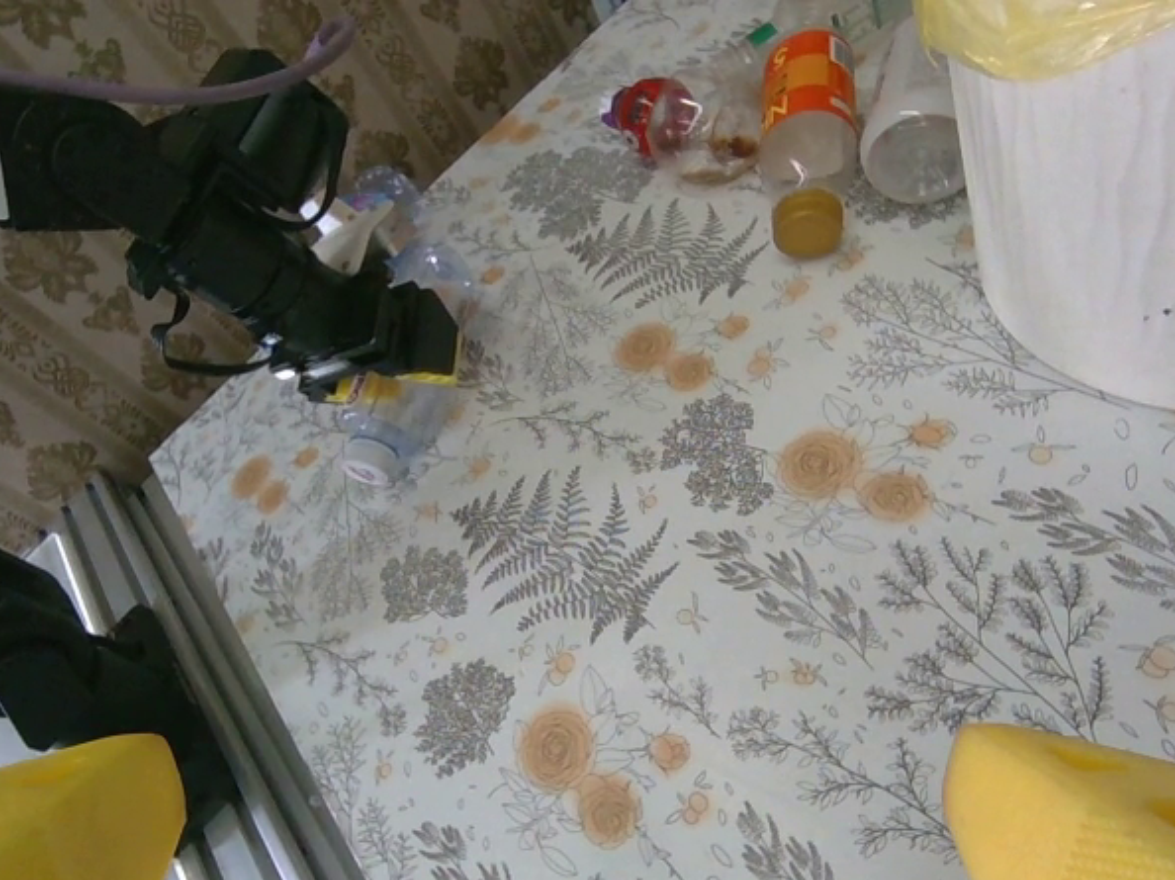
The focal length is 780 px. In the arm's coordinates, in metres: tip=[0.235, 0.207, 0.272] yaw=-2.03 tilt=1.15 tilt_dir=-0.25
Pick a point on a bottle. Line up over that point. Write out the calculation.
Bottle: pixel (910, 147)
Going straight down, the gripper lands: below the picture
Error right in the picture ≈ 0.127 m
Error up in the picture ≈ 0.368 m
Picture right, in the arm's axes = (cos(yaw), sin(yaw)) = (cos(-2.03), sin(-2.03)) = (-0.443, -0.896)
Picture up, in the arm's axes = (-sin(yaw), cos(yaw)) = (0.896, -0.443)
Move = error right × picture right + error up × picture up = 0.127 × (-0.443, -0.896) + 0.368 × (0.896, -0.443) = (0.273, -0.277) m
Goal = tip + move = (0.235, 0.207) + (0.273, -0.277) = (0.508, -0.070) m
Length of the move = √(0.273² + (-0.277)²) = 0.389 m
Already lined up (within 0.02 m)? 0.389 ≥ 0.02, so no
